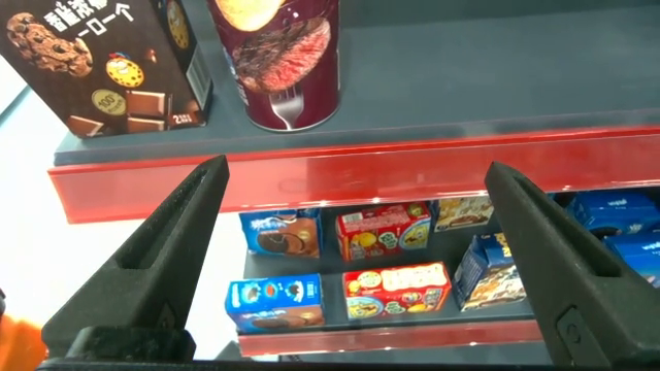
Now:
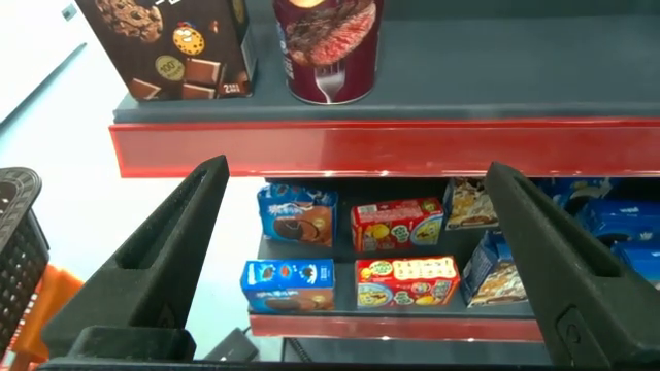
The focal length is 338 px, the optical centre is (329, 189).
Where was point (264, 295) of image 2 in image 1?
[250, 316]
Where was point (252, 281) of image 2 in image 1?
[236, 303]
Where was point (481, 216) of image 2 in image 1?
[469, 216]
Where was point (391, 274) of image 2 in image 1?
[380, 285]
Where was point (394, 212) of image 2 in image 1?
[380, 219]
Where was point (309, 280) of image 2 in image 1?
[296, 298]
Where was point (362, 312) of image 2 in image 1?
[354, 324]
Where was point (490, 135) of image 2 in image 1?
[467, 154]
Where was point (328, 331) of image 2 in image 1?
[320, 346]
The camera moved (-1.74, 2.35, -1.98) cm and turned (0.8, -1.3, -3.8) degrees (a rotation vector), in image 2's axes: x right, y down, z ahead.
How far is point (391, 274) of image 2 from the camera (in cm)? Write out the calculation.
Same point in image 1: (380, 285)
Lens distortion: small
Without the rotation = (380, 285) rotated by (-0.8, 1.3, 3.8) degrees = (381, 294)
Disparity in y = 294 - 274 = 20 px
Pixels from centre = 294 - 189 = 105 px
Depth = (focal length * move down - pixels from centre * move ahead) / disparity = (338 * 2.35 - 105 * (-1.98)) / 20 = (794.3 - (-207.9)) / 20 = 1002.2 / 20 = 50.1 cm
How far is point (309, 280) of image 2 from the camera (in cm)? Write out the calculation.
Same point in image 1: (296, 298)
Lens distortion: small
Without the rotation = (296, 298) rotated by (-0.8, 1.3, 3.8) degrees = (296, 301)
Disparity in y = 301 - 280 = 21 px
Pixels from centre = 301 - 189 = 112 px
Depth = (focal length * move down - pixels from centre * move ahead) / disparity = (338 * 2.35 - 112 * (-1.98)) / 21 = (794.3 - (-221.76)) / 21 = 1016.06 / 21 = 48.4 cm
